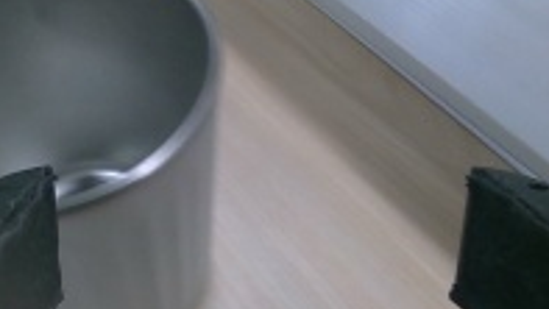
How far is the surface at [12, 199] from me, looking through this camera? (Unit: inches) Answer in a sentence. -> The surface at [12, 199] lies at roughly 3.2 inches from the camera.
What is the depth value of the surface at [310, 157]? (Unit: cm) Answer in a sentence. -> The estimated depth of the surface at [310, 157] from the camera is 25.0 centimetres.
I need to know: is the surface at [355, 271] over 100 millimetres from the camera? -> Yep
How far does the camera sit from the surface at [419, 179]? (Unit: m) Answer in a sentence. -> The distance from the camera to the surface at [419, 179] is 0.247 metres.
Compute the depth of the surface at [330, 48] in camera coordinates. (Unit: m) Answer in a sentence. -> In camera coordinates, the surface at [330, 48] has a depth of 0.288 metres.
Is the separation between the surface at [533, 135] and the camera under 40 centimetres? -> Yep
